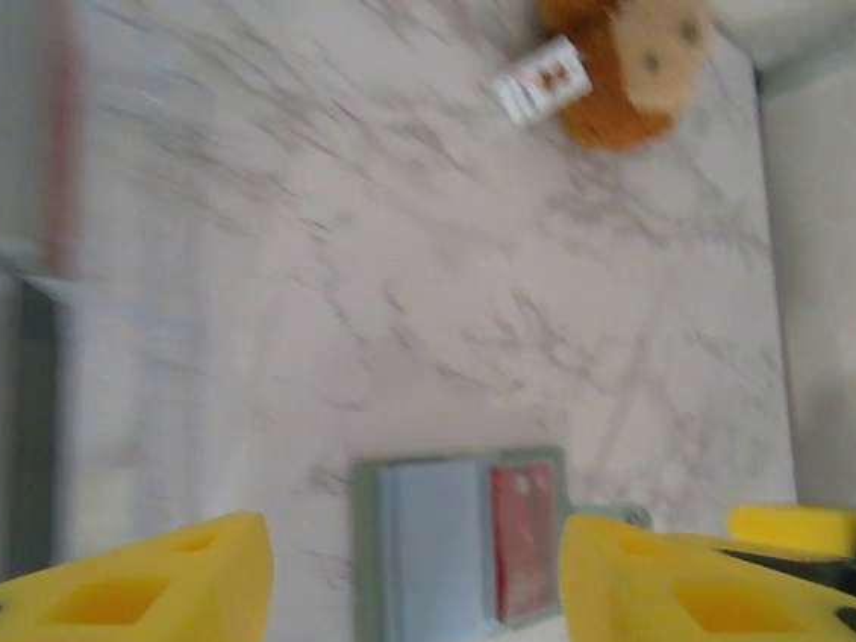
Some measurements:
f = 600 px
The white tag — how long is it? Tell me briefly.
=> It's 5.7 cm long.
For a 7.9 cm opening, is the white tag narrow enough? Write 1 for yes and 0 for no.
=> 1
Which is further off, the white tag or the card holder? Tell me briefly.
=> The white tag is more distant.
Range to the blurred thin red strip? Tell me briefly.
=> It's about 23.1 cm away.
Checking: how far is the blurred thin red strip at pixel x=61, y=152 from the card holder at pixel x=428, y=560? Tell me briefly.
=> 24.5 cm or so.
